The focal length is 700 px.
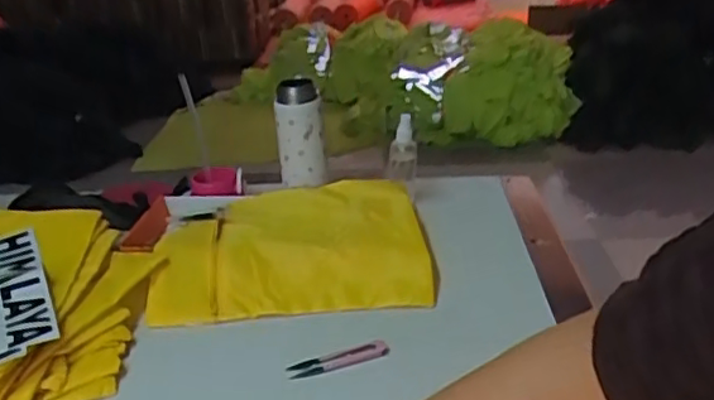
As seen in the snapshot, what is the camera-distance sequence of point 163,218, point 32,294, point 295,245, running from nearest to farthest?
point 32,294, point 295,245, point 163,218

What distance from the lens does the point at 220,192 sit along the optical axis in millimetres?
1022

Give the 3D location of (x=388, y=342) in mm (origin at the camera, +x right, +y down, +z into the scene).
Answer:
(32, 147, 727)

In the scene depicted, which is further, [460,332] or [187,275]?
[187,275]

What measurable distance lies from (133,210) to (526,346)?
730 mm

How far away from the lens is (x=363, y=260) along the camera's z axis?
820 mm

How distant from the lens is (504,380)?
0.370 metres

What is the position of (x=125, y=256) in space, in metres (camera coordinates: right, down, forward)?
(-0.285, 0.070, 0.863)

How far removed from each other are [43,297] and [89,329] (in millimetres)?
73

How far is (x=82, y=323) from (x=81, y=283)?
12.1 cm

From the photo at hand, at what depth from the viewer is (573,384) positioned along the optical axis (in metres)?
0.348

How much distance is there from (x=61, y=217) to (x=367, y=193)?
401 mm

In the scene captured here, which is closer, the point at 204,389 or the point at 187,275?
the point at 204,389

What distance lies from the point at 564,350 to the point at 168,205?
0.756 metres

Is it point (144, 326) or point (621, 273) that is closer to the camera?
point (144, 326)

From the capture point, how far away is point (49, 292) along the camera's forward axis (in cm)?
76.4

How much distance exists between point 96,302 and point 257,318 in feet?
0.573

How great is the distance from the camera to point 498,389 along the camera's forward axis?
1.214 feet

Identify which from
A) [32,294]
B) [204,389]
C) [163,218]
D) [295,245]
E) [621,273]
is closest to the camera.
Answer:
[204,389]

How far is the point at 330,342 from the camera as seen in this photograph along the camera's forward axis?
731 millimetres

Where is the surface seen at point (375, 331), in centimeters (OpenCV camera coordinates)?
(2.0, 13.8, 74.0)

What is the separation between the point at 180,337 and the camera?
76.5cm

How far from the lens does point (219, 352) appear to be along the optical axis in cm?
73.8
